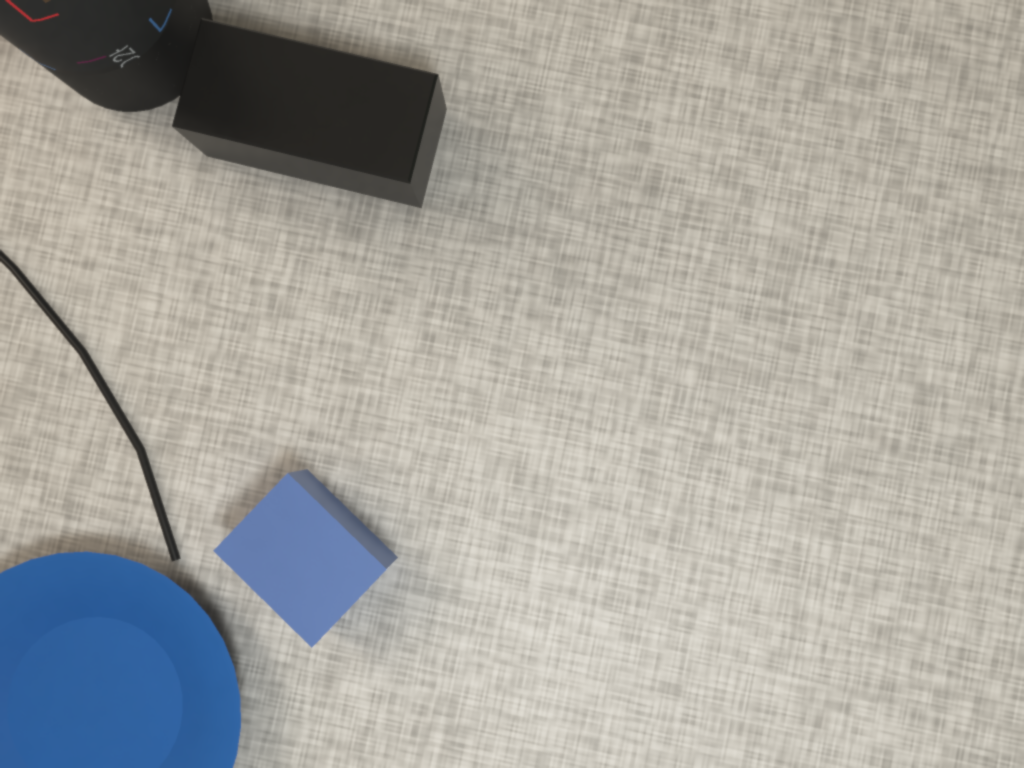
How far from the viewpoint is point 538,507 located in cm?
36.7

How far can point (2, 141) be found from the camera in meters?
0.38

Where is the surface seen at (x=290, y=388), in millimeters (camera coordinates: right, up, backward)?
(-101, -2, -372)

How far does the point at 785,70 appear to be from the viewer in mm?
376

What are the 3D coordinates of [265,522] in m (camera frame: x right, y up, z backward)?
(-0.102, -0.057, -0.338)

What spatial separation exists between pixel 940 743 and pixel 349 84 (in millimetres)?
381

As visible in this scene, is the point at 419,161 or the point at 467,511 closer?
the point at 419,161

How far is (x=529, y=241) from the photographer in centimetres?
37.4

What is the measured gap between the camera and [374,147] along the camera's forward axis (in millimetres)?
336

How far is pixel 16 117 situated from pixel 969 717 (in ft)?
1.67

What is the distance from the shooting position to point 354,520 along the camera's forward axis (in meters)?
0.36

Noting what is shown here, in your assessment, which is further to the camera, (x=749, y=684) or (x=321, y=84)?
(x=749, y=684)

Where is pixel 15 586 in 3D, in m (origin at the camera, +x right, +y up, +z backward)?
(-0.214, -0.087, -0.352)

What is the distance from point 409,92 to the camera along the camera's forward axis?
337mm

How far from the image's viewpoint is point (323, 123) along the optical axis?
337mm

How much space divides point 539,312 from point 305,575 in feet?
0.50

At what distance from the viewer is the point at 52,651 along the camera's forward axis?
0.36 meters

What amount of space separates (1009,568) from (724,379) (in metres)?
0.15

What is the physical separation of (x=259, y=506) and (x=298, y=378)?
6.3 centimetres

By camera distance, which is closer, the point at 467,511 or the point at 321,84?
the point at 321,84

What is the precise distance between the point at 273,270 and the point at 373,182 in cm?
6.6
